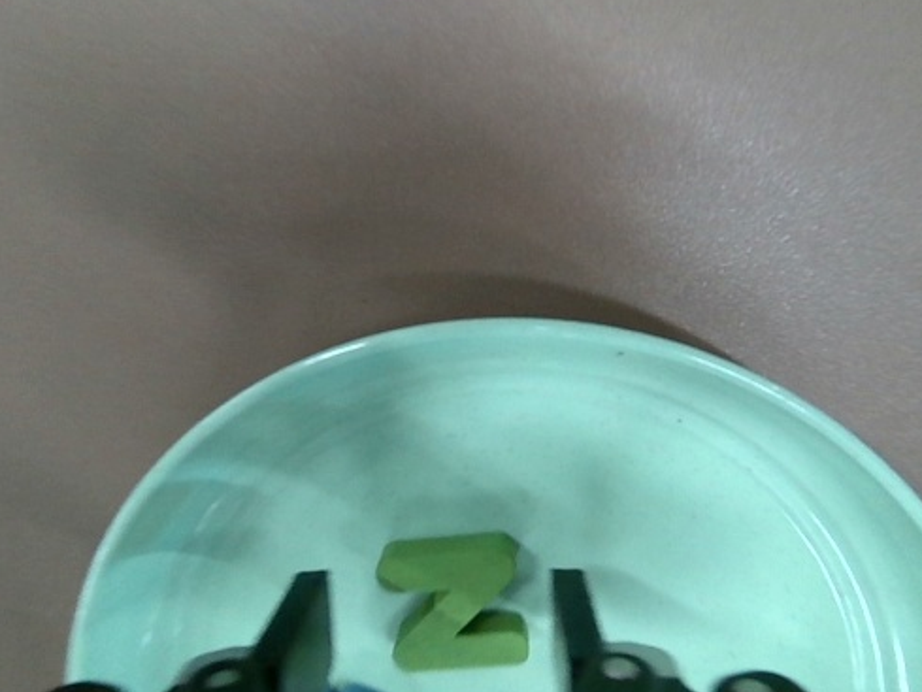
Is the pale green plate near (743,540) to the gripper's left or to its right?
1. right
2. left
1
Is the pale green plate higher or lower than the gripper's aim point in the wrist camera, and by what distance?
up 1.9 centimetres
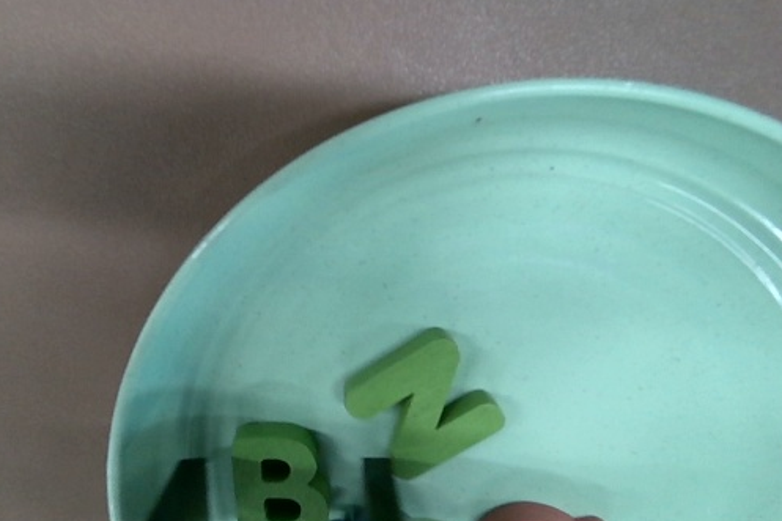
Is the pale green plate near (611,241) to the gripper's left or to its right?
1. left
2. right
2
Is the pale green plate higher or lower than the gripper's aim point in the wrist camera, and by what distance?
1. up 6.8 centimetres
2. down 6.8 centimetres
1
